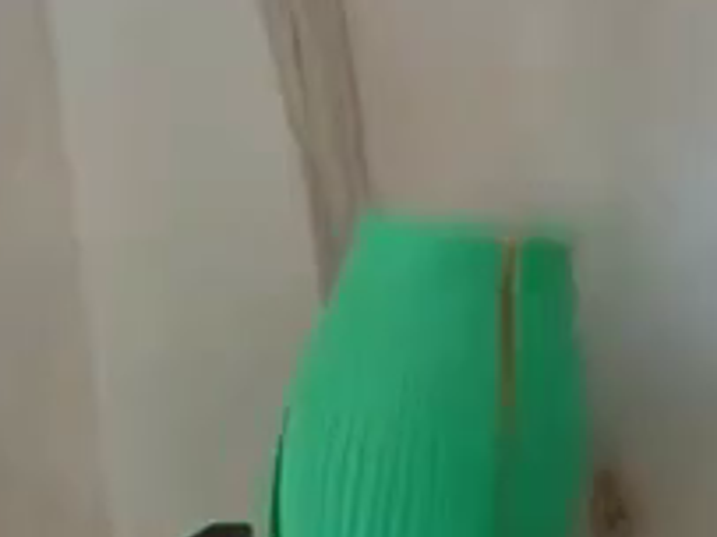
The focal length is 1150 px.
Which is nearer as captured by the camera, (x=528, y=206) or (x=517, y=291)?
(x=517, y=291)

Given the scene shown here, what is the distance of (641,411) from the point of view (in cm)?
22.4

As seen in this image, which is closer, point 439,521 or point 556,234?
point 439,521

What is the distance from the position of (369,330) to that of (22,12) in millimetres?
114

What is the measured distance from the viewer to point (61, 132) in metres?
0.248

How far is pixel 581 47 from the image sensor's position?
0.233 m

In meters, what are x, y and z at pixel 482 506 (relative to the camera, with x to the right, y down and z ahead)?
(0.021, 0.040, 0.186)

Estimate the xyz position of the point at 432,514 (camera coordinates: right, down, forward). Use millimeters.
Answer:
(12, 41, 186)

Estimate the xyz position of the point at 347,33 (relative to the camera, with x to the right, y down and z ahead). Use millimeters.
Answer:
(-2, -47, 238)

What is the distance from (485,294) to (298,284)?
5.6cm

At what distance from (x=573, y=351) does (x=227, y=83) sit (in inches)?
3.72

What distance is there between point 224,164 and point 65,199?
0.035 meters

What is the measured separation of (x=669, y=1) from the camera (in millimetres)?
232

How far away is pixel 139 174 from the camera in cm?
24.5

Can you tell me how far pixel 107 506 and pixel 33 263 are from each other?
5.4cm

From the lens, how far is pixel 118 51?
0.248 m

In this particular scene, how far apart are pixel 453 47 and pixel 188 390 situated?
0.089 meters

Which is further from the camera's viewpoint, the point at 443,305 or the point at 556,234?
the point at 556,234

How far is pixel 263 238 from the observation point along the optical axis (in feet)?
0.781

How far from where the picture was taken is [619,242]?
229mm

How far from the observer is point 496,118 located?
23.3 centimetres
